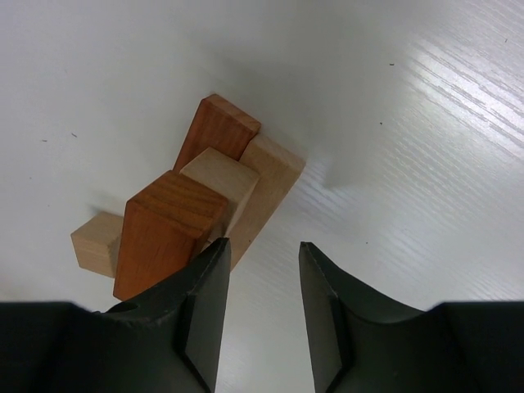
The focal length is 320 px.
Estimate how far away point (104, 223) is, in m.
0.221
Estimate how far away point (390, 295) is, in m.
0.193
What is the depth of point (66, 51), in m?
0.177
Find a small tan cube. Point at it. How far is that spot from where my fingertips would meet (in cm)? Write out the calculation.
Where the fingertips would meet: at (261, 247), depth: about 14.9 cm
Small tan cube: at (97, 239), depth: about 20.8 cm
Forward = object depth - fingertip depth = 20.8 - 14.9 = 5.9 cm
Right of the fingertips: about -10.8 cm
Down from the fingertips: about 0.4 cm
Total distance = sqrt(forward^2 + right^2 + down^2) = sqrt(5.9^2 + (-10.8)^2 + 0.4^2) = 12.3 cm
